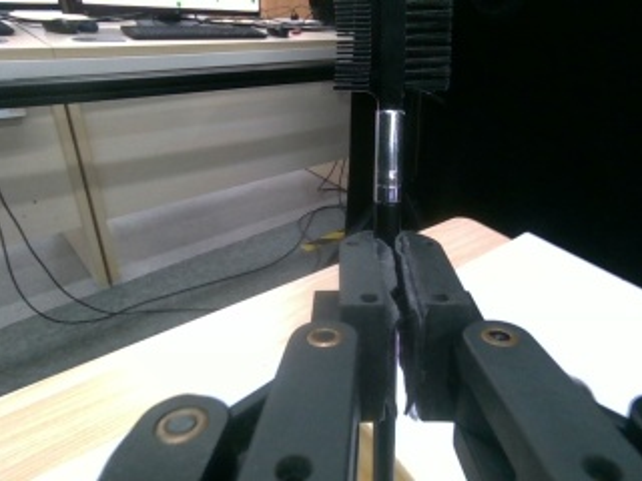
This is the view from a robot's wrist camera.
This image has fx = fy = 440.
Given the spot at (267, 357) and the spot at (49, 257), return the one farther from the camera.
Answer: the spot at (49, 257)
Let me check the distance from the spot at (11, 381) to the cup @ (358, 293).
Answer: can't see any cup
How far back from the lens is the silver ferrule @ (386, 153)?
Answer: approx. 10.6 centimeters
